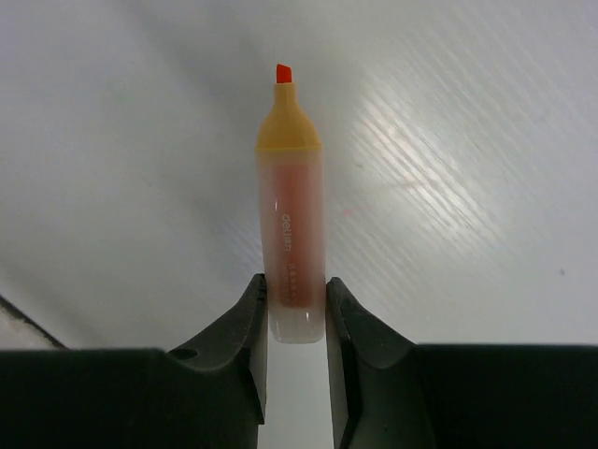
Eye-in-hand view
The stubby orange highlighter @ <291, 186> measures 2.2 cm across.
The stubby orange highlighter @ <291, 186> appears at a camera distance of 11.8 cm.
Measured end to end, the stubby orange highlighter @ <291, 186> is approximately 9.9 cm.
